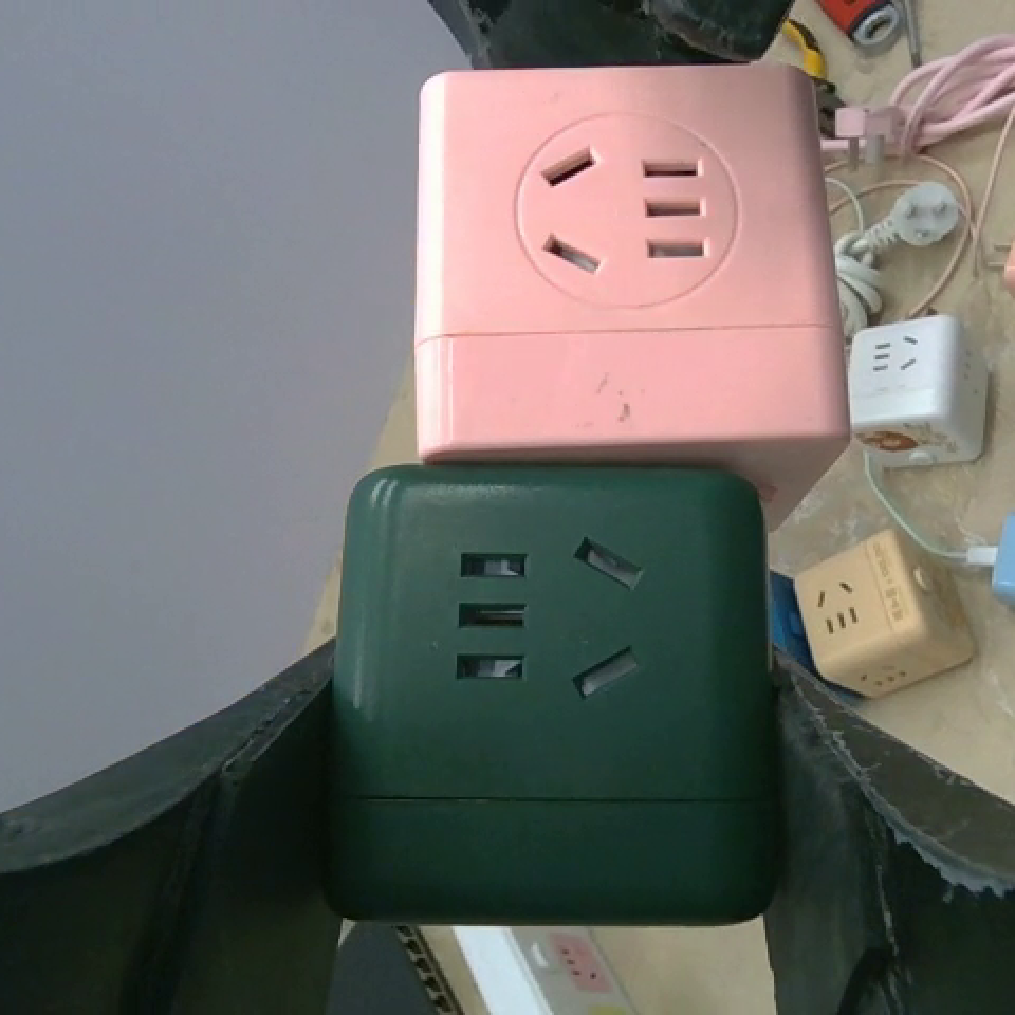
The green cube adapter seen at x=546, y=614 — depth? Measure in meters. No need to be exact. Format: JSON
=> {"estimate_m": 0.11}
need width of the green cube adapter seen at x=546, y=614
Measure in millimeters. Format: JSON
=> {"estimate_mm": 54}
